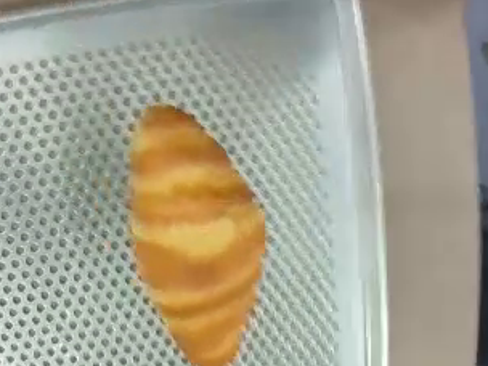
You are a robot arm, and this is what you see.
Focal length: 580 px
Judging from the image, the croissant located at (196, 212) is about 13.0 cm long.
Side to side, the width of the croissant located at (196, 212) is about 6.5 cm.
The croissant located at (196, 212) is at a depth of 27.5 cm.
